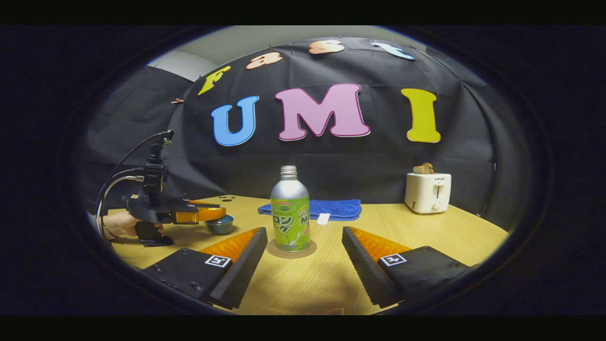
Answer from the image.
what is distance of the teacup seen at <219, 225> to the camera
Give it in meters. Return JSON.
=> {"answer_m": 0.256}
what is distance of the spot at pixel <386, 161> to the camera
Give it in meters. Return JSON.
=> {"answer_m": 0.484}
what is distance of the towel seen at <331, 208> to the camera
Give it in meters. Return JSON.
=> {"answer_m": 0.438}
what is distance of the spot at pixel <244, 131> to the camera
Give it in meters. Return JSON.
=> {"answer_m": 0.575}
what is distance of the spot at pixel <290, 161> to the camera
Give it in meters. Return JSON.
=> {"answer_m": 0.576}
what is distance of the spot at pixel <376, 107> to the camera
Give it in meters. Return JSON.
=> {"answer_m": 0.427}
